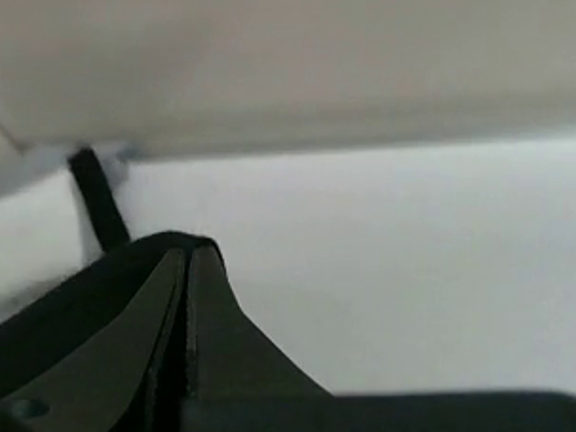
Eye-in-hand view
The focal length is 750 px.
the spot at pixel 248,330 depth (from camera) (centimeters) = 10.2
the spot at pixel 14,130–the black strip near 99,198 distance (centimeters) = 26.1
lens-to-spot at pixel 346,196 distance (centimeters) = 78.9
more distant: the spot at pixel 14,130 or the black strip near 99,198 = spot at pixel 14,130
the spot at pixel 337,375 depth (centimeters) = 67.9
range the spot at pixel 248,330 to the spot at pixel 519,377 (centimeters) = 56.1
3D distance between the spot at pixel 346,196 and the spot at pixel 337,375 (centimeters) = 19.6
distance from the spot at pixel 158,368 to the spot at pixel 48,240 (centimeters) = 77.7
